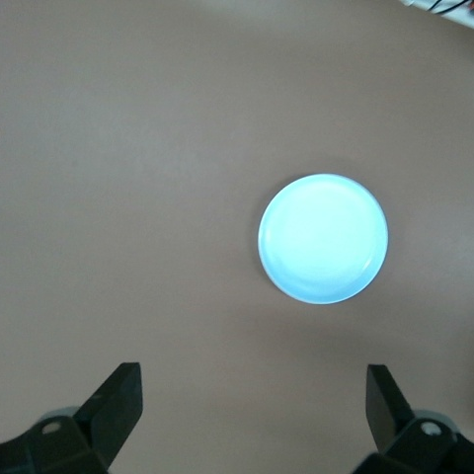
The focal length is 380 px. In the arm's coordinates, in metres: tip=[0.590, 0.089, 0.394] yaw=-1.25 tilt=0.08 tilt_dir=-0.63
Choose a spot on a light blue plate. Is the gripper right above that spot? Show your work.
Light blue plate: pixel (322, 237)
Spot straight below the gripper: (252, 273)
Gap right in the picture: about 0.102 m
Gap up in the picture: about 0.051 m
Picture right, in the arm's axes = (cos(yaw), sin(yaw)) = (cos(-1.25), sin(-1.25)) = (0.315, -0.949)
Picture up, in the arm's axes = (-sin(yaw), cos(yaw)) = (0.949, 0.315)
Move = gap right * picture right + gap up * picture up = 0.102 * (0.315, -0.949) + 0.051 * (0.949, 0.315) = (0.081, -0.081) m
Target = tip + move = (0.590, 0.089) + (0.081, -0.081) = (0.671, 0.008) m
Distance to move = sqrt(0.081^2 + (-0.081)^2) = 0.115 m
Lined up (within 0.02 m)? 0.115 >= 0.02, so no
